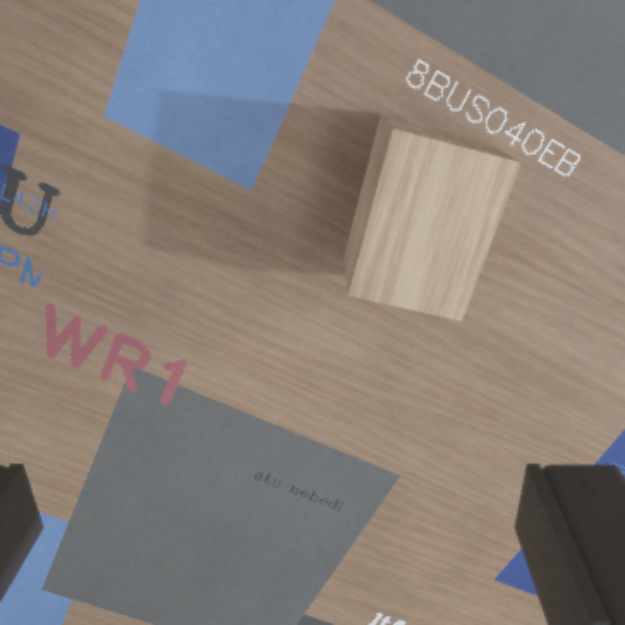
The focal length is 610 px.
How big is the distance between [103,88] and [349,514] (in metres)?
0.164

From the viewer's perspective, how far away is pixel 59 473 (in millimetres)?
224

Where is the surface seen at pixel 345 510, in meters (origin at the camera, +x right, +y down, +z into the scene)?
(0.013, 0.076, 0.229)

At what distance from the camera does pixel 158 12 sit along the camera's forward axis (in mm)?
167

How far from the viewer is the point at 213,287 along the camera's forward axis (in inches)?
7.68

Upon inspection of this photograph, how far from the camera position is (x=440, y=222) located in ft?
0.498

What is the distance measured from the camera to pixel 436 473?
0.222 m

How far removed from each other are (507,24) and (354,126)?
46 mm

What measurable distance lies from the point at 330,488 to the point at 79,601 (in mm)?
120

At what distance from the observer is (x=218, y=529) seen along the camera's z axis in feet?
0.767

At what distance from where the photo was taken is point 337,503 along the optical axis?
0.748ft

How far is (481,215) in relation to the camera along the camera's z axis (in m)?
0.151

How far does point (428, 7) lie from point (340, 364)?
106mm

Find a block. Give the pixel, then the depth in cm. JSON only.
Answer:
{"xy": [426, 217], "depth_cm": 15.1}

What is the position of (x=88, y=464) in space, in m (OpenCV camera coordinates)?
(-0.081, 0.055, 0.222)
